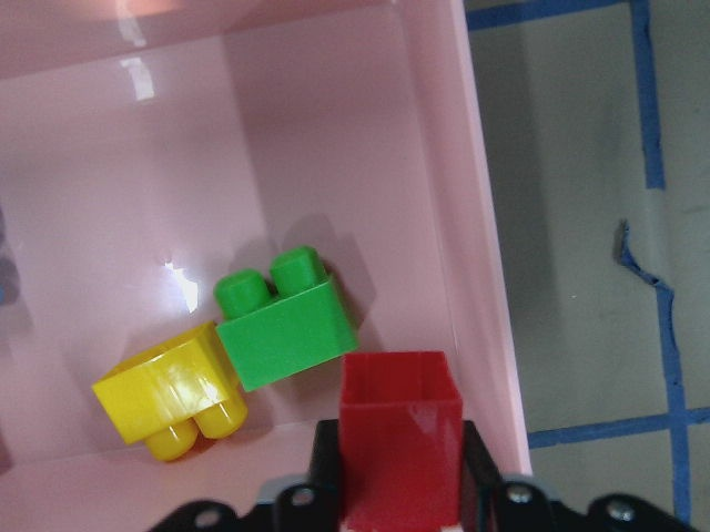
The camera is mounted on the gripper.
Q1. In the gripper frame, how far must I translate up or down so I'm aligned with the green block? A rough figure will do.
A1. 1 cm up

Q2. What is the depth value of the green block?
1: 79 cm 2: 26 cm 3: 55 cm 4: 38 cm
A2. 2

Q3. Is the green block right of the gripper or left of it?
1: right 2: left
A3. 2

